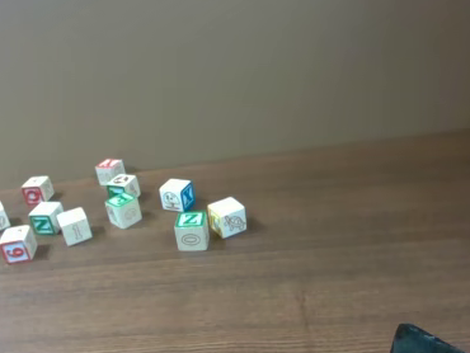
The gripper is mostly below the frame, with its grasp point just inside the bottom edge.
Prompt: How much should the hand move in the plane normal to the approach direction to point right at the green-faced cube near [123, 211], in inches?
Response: left: 3.3; down: 6.0

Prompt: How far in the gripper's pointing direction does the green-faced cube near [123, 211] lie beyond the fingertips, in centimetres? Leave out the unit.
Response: 36.7

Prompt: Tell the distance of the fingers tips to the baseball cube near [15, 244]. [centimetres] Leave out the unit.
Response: 40.8

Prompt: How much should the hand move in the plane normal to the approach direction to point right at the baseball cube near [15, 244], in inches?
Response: left: 7.7; down: 6.6

